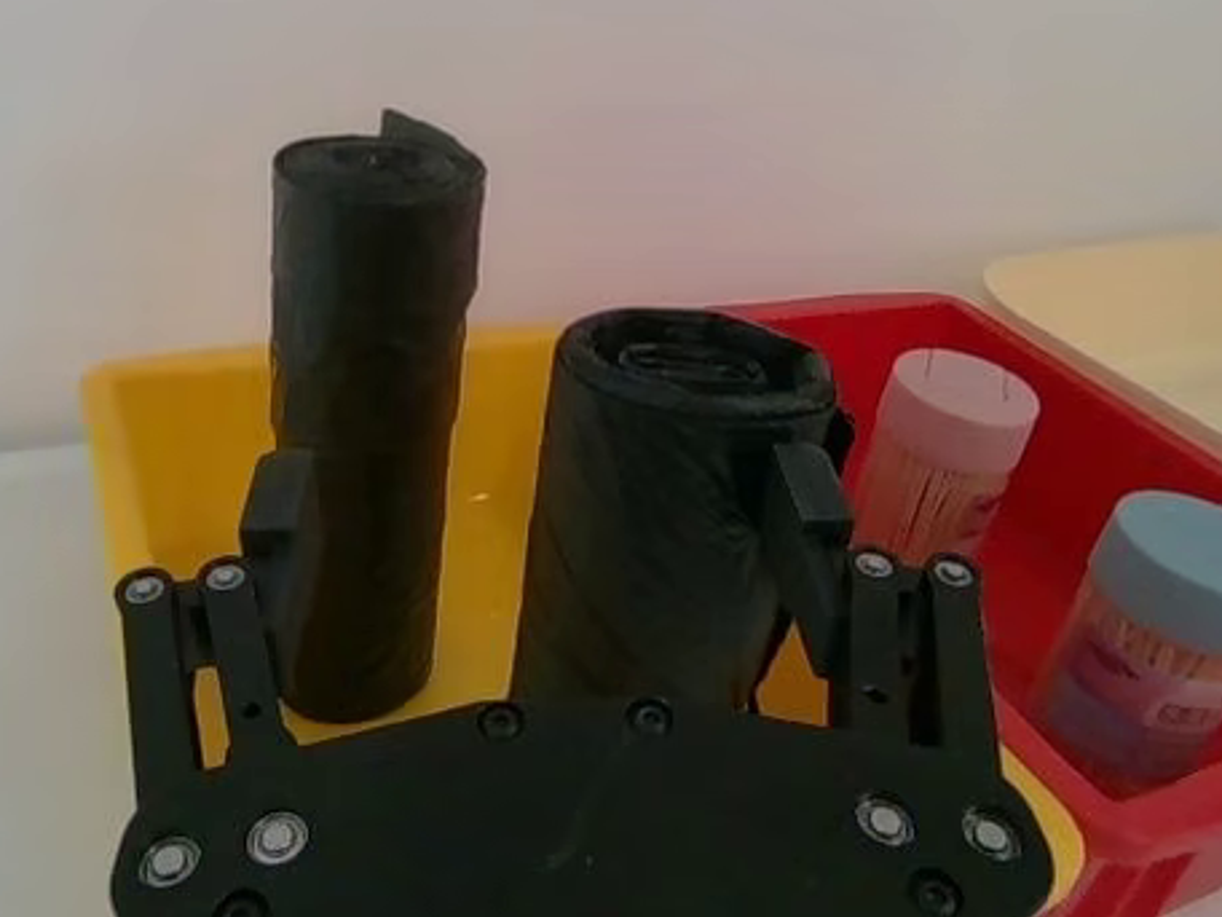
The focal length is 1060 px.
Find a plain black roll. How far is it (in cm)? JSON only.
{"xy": [376, 213], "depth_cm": 22.6}
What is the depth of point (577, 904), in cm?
10.5
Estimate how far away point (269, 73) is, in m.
0.370
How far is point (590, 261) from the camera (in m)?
0.468
